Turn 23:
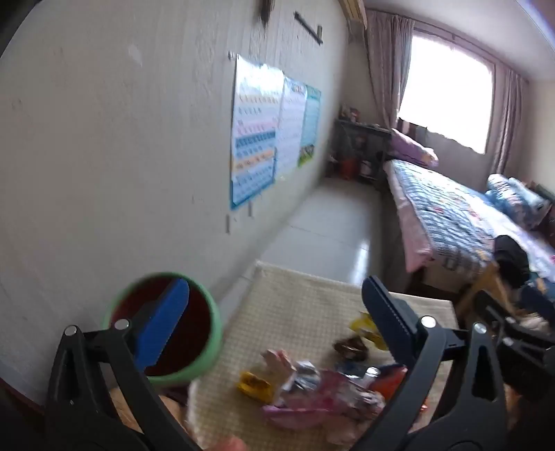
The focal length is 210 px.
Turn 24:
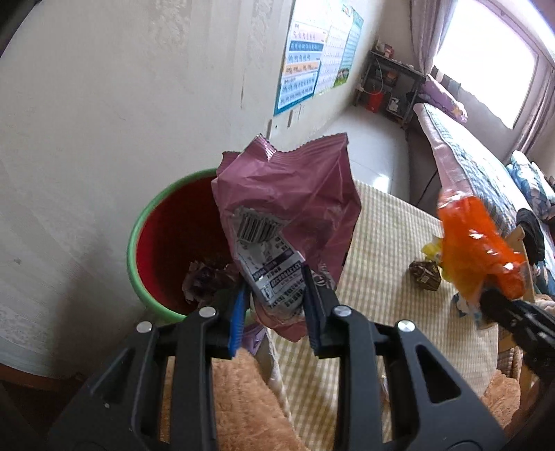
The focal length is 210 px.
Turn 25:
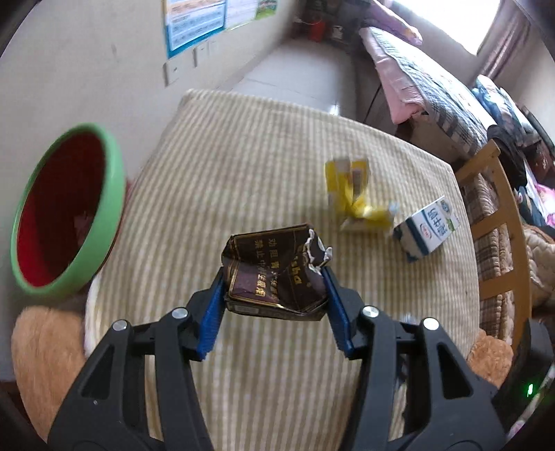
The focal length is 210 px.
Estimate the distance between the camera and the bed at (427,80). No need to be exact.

In this image, the depth of the bed at (427,80) is roughly 20 inches.

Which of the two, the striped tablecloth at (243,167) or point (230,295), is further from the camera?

For the striped tablecloth at (243,167) versus point (230,295), the deeper object is the striped tablecloth at (243,167).

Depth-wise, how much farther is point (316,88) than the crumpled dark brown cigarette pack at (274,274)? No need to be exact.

The camera's distance to point (316,88) is greater than its distance to the crumpled dark brown cigarette pack at (274,274) by 42 inches.

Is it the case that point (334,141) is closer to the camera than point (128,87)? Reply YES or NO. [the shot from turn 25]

YES.

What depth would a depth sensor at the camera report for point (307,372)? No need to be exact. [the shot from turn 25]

Along the camera's viewing axis, point (307,372) is 6 inches out.

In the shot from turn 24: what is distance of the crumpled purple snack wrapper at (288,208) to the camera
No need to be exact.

The image puts the crumpled purple snack wrapper at (288,208) at a depth of 4 inches.

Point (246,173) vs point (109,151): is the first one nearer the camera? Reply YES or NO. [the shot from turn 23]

NO.

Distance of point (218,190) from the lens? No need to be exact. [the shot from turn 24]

The estimated depth of point (218,190) from the camera is 4 inches.

